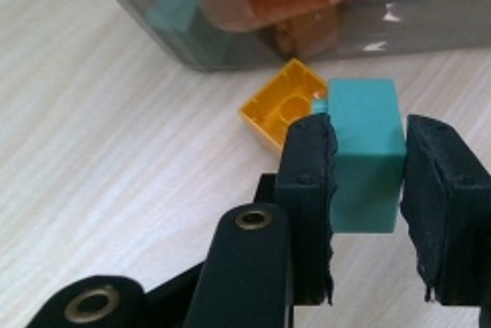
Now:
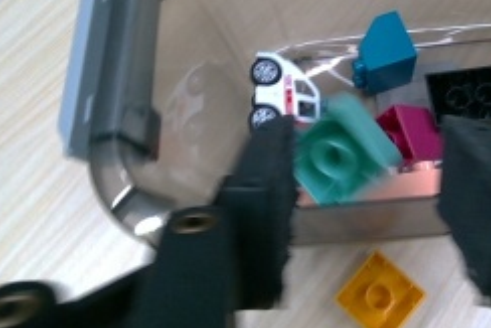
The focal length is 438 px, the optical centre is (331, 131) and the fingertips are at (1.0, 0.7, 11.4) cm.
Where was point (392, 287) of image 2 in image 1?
[310, 99]
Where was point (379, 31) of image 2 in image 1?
out of view
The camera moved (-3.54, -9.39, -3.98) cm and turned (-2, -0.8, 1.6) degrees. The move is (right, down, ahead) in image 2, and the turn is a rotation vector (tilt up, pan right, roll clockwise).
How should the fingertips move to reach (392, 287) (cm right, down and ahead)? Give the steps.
In image 1: (310, 99)
Lens distortion: small
Without the rotation = (310, 99) rotated by (2, 0.8, -1.6) degrees = (315, 84)
Shift in y = 84 - 287 = -203 px
Pixels from centre = 84 - 131 = -47 px
Depth = (focal length * move down - pixels from centre * move ahead) / shift = (438 * (-9.39) - (-47) * (-3.98)) / (-203) = (-4112.82 - 187.06) / (-203) = -4299.88 / (-203) = 21.2 cm
Right of the camera = (x - centre x) * depth / focal length = (392 - 331) * 21.2 / 438 = 3.0 cm
Down from the camera = (y - centre y) * depth / focal length = (287 - 131) * 21.2 / 438 = 7.6 cm
From the fingertips = (right, down, depth) - fingertips = (3.0, 7.6, 21.2) - (1.0, 0.7, 11.4) = (2.0, 6.9, 9.8) cm
Between the fingers? no
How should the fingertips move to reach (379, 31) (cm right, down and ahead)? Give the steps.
In image 1: out of view, so can't triangulate
Depth: about 24.4 cm
Right of the camera = (x - centre x) * depth / focal length = (379 - 331) * 24.4 / 438 = 2.7 cm
Down from the camera = (y - centre y) * depth / focal length = (31 - 131) * 24.4 / 438 = -5.6 cm
From the fingertips = (right, down, depth) - fingertips = (2.7, -5.6, 24.4) - (1.0, 0.7, 11.4) = (1.7, -6.3, 13.0) cm
Between the fingers? no
